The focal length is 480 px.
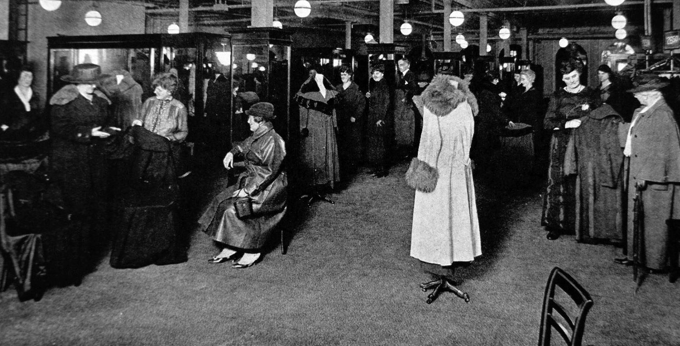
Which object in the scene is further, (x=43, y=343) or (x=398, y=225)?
(x=398, y=225)

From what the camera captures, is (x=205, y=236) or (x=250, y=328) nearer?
(x=250, y=328)

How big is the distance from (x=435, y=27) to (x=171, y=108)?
18.9 m

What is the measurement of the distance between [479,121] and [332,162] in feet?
9.02

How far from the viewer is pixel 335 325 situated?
3.36m

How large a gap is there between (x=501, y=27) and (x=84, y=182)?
641 inches

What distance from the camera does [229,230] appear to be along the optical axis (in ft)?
14.6

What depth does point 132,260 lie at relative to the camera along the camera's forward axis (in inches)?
168

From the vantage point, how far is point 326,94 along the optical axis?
6752 mm

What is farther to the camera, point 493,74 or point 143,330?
point 493,74

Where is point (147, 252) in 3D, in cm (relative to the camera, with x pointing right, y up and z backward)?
(-175, -72, -434)

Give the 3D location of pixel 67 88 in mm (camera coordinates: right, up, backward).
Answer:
(-1526, 476, -2693)

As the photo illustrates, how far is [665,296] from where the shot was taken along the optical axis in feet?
12.7

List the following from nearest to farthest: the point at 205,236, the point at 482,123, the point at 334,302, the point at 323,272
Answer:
the point at 334,302, the point at 323,272, the point at 205,236, the point at 482,123

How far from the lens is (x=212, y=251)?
16.2ft

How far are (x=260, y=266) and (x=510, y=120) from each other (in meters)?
4.86

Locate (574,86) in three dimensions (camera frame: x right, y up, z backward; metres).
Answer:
(2.69, 0.99, -5.41)

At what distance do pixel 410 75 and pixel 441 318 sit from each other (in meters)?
5.88

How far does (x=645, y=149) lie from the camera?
13.3 ft

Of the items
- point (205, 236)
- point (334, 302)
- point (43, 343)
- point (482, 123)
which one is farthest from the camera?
point (482, 123)

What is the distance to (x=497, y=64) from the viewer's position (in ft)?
39.2

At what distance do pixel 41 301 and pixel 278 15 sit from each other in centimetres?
1586

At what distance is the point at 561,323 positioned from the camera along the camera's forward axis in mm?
3340
